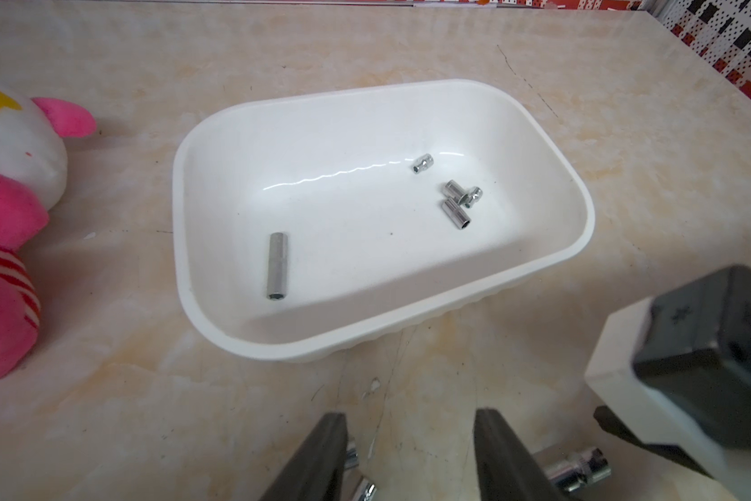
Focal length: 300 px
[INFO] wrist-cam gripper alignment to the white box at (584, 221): 4 inches right, 1 inch up
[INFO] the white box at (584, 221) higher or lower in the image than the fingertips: higher
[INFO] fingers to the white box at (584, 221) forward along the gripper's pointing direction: 5 inches
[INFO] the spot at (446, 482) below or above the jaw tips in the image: below
